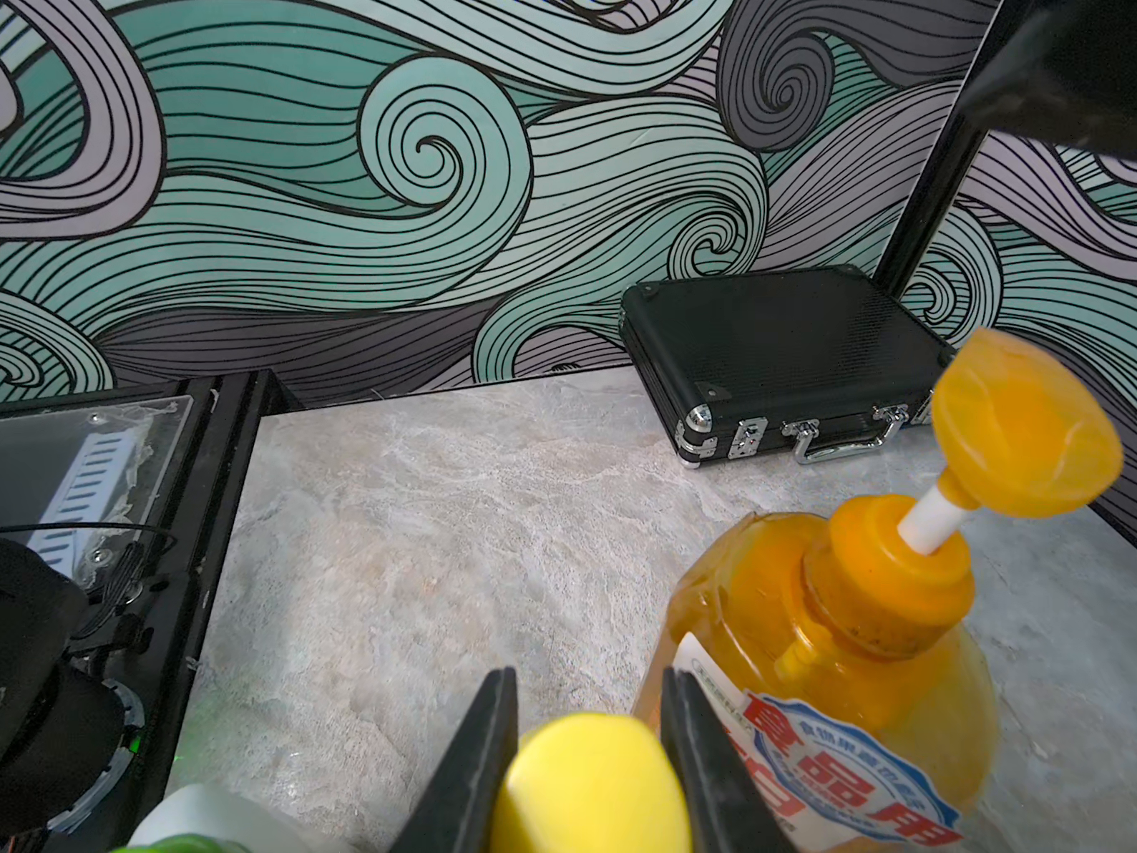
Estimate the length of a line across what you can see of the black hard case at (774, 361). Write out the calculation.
Actual span ≈ 30.3 cm
Opposite edges: (640, 376), (945, 343)
Span in pixels = √((945 − 640)² + (376 − 343)²) = 307 px
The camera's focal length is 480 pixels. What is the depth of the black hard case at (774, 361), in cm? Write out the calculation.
Distance = focal length × actual span ÷ span in pixels = 480 × 30.3 ÷ 307 = 47.4 cm
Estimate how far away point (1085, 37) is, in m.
0.079
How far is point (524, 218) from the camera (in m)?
0.451
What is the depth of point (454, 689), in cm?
29.5
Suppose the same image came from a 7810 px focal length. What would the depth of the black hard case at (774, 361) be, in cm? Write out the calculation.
Distance = focal length × actual span ÷ span in pixels = 7810 × 30.3 ÷ 307 = 770.8 cm
